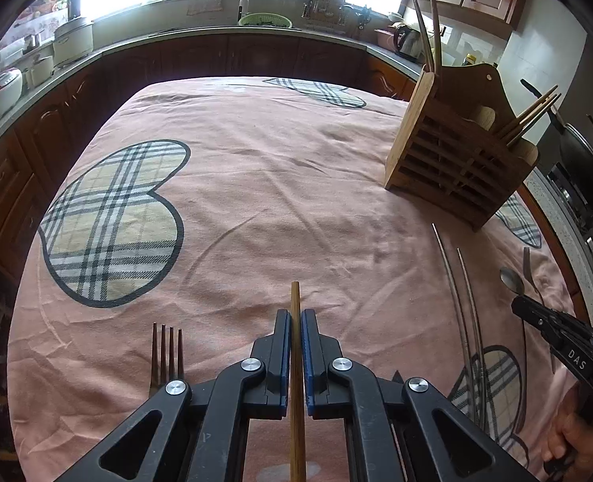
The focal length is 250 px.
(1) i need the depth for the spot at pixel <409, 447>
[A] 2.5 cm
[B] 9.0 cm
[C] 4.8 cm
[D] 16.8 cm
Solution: [C]
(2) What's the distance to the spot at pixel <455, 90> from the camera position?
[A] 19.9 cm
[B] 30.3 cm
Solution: [A]
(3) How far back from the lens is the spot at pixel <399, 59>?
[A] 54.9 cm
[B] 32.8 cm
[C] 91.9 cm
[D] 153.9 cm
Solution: [C]
